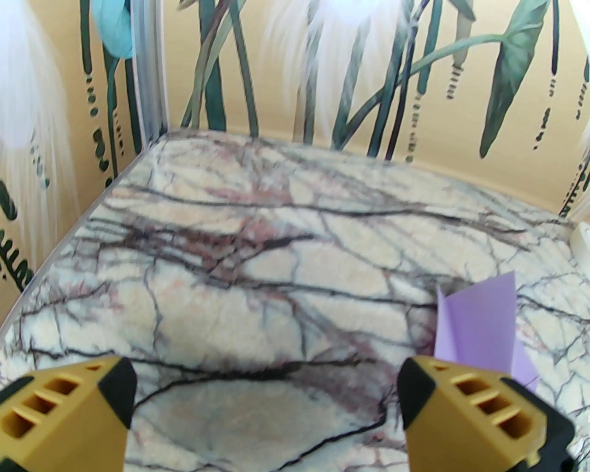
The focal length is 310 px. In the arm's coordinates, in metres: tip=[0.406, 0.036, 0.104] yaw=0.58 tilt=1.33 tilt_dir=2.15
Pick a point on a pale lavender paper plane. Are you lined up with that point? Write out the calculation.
Pale lavender paper plane: pixel (468, 323)
Spot straight below the gripper: (249, 425)
Error right in the picture ~ 0.176 m
Error up in the picture ~ 0.055 m
Picture right, in the arm's axes = (cos(yaw), sin(yaw)) = (cos(0.58), sin(0.58)) = (0.836, 0.548)
Picture up, in the arm's axes = (-sin(yaw), cos(yaw)) = (-0.548, 0.836)
Move = error right * picture right + error up * picture up = 0.176 * (0.836, 0.548) + 0.055 * (-0.548, 0.836) = (0.117, 0.142) m
Target = tip + move = (0.406, 0.036) + (0.117, 0.142) = (0.523, 0.178) m
Distance to move = sqrt(0.117**2 + 0.142**2) = 0.184 m
Lined up (within 0.02 m)? 0.184 >= 0.02, so no
